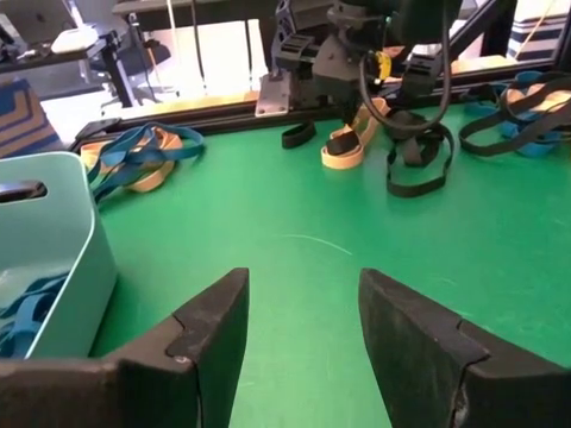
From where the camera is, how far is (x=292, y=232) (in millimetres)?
383

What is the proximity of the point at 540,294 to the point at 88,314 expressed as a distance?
0.341 meters

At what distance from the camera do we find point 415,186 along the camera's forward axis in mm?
399

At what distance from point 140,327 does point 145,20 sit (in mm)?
852

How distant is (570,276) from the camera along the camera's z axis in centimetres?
30.0

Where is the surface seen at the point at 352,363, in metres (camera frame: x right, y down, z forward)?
(0.046, 0.103, 0.266)

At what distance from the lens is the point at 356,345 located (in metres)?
0.277

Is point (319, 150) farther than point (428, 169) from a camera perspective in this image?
Yes

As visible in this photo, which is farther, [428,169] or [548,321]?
[428,169]

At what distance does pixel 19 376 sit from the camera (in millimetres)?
33

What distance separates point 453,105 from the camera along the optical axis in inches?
21.56

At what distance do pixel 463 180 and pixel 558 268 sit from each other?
134mm

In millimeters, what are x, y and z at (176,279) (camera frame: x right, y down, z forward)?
(-101, 61, 350)

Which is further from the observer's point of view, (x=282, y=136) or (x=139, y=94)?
(x=139, y=94)

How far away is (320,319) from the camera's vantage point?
0.978ft

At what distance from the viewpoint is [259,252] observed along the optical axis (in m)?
0.365

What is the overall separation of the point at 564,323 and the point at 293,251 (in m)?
0.211

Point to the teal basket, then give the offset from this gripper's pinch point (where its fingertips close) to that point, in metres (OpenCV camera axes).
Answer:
[6, 262], offset (-0.283, 0.028, 0.258)
